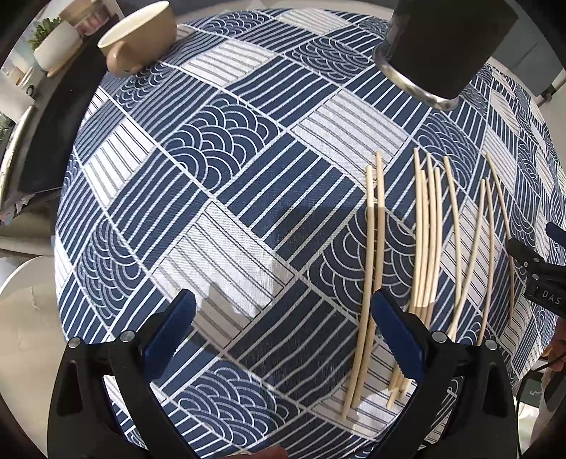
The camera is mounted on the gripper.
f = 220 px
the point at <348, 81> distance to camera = 162 mm
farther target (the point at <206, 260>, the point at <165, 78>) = The point at <165, 78>
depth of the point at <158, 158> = 149 mm
